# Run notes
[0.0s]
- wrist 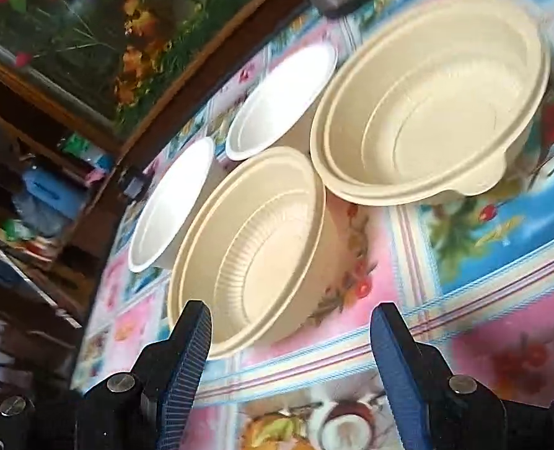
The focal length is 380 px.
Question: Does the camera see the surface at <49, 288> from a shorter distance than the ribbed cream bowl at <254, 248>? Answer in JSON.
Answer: {"value": false}

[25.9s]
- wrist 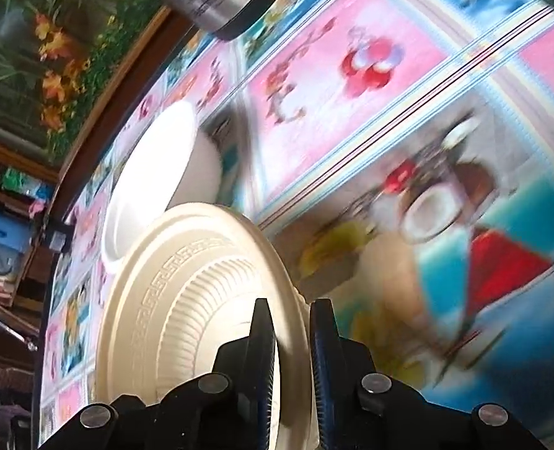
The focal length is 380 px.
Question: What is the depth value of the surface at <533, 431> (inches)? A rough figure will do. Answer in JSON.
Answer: {"value_in": 3}

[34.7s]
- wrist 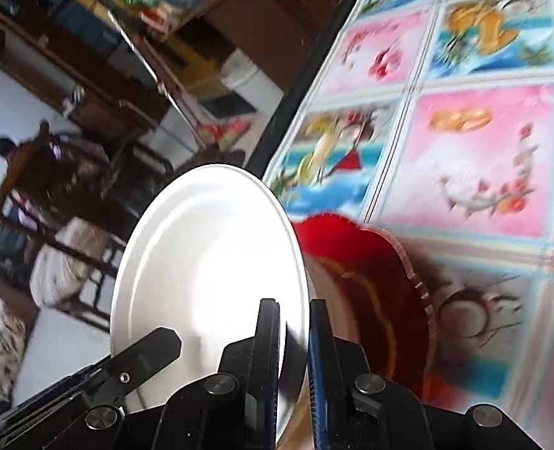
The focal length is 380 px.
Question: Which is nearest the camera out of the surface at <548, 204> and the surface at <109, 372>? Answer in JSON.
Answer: {"value": "surface at <109, 372>"}

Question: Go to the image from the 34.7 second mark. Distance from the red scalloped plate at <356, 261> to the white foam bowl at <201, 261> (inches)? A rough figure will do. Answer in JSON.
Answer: {"value_in": 4}

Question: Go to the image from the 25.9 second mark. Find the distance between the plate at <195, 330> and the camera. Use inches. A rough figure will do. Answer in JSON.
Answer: {"value_in": 8}

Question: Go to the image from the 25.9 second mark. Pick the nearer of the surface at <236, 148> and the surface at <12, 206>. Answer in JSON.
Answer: {"value": "surface at <236, 148>"}

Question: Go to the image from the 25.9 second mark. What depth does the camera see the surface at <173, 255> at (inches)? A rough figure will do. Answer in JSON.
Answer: {"value_in": 7}

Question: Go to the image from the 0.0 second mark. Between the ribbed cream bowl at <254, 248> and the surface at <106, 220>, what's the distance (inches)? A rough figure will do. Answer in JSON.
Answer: {"value_in": 62}

